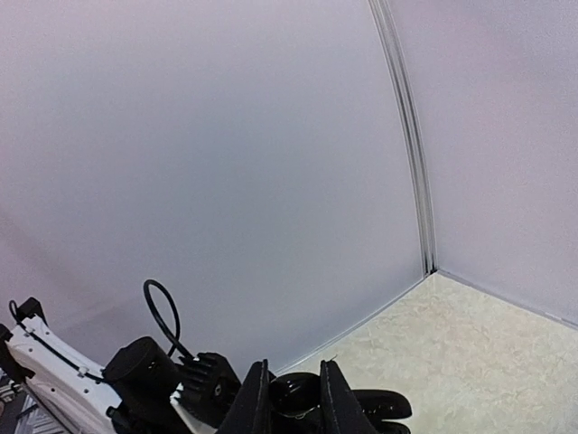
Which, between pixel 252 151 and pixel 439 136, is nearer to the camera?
pixel 252 151

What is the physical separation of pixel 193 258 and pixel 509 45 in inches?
27.39

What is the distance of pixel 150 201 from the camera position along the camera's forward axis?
490 millimetres

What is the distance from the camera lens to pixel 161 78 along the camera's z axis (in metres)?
0.458

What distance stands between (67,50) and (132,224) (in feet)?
1.087

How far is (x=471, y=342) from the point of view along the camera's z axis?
0.516 metres

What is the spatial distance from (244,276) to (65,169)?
386 mm

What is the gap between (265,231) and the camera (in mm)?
592

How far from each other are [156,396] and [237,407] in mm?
202

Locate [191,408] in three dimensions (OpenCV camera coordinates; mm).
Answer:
(-55, 107, 142)

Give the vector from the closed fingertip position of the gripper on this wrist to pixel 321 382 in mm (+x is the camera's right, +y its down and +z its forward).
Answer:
(9, 0, -5)

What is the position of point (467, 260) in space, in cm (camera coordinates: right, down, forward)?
(45.1, 11.5, 69.1)

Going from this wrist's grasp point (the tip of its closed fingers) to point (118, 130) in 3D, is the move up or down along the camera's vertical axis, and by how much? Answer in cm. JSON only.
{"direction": "up", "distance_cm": 19.4}

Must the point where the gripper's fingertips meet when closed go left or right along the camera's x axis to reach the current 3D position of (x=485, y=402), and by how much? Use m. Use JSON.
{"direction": "right", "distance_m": 0.330}

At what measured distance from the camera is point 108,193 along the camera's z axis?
17.96 inches

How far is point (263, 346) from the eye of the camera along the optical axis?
0.636 metres

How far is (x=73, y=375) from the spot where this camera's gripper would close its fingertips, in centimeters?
32.2

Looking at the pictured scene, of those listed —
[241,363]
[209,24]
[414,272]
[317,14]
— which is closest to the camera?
[209,24]

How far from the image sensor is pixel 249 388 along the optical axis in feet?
0.244

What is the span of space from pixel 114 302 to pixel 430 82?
0.787 m

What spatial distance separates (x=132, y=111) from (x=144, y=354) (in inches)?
15.66

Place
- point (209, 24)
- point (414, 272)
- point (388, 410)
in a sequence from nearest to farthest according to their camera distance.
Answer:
point (388, 410) < point (209, 24) < point (414, 272)

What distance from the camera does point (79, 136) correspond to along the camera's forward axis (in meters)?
0.416

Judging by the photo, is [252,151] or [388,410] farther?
[252,151]

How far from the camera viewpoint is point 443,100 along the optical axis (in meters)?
0.585

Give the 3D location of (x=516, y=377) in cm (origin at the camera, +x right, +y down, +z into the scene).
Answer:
(40.5, 29.0, 39.5)

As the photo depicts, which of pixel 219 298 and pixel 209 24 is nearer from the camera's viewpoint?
pixel 209 24
